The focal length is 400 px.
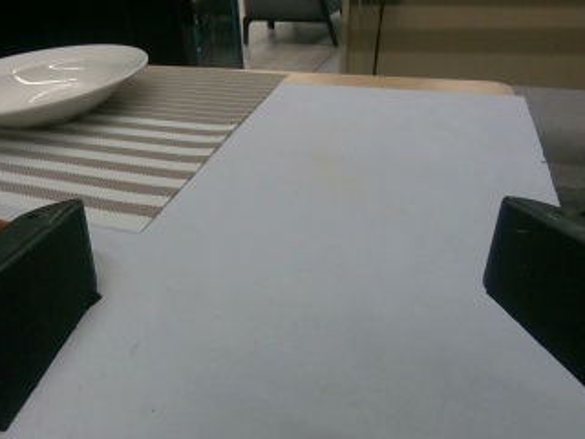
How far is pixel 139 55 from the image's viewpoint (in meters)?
0.41

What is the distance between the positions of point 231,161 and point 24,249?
23.5 cm

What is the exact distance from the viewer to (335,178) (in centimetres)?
26.9

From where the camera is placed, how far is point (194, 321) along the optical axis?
0.18 meters

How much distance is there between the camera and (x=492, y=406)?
0.469 ft

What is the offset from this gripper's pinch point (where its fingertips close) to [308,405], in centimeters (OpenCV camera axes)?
(0.6, 6.1, 3.2)

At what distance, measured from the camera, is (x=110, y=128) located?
349mm

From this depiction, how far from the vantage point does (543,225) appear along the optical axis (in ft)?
0.26

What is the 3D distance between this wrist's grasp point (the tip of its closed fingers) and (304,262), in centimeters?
9.3

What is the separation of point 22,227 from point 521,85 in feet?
5.33

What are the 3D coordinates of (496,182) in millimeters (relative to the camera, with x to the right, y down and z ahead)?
(127, -23, 258)

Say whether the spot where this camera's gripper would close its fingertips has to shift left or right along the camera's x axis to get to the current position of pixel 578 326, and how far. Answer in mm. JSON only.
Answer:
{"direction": "right", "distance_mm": 50}

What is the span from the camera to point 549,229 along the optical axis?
0.08 meters

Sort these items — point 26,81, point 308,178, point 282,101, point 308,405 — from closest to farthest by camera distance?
point 308,405 → point 308,178 → point 282,101 → point 26,81

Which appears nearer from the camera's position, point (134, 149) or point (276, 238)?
point (276, 238)

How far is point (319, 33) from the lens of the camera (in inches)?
141.48

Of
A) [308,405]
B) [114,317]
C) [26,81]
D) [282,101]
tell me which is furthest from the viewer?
[26,81]

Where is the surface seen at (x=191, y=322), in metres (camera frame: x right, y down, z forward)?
(-0.046, 0.046, 0.175)

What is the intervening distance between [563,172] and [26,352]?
6.321 feet

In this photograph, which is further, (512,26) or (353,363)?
(512,26)

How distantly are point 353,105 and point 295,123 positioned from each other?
0.07m

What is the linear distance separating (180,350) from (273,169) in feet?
0.50

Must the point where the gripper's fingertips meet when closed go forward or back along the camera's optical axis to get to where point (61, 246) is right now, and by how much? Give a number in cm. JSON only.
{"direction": "back", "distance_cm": 4.0}

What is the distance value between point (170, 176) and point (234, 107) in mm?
131

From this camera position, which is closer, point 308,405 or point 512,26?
point 308,405

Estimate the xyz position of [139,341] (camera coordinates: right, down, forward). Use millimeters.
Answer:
(-66, 53, 168)

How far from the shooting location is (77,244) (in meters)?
0.08
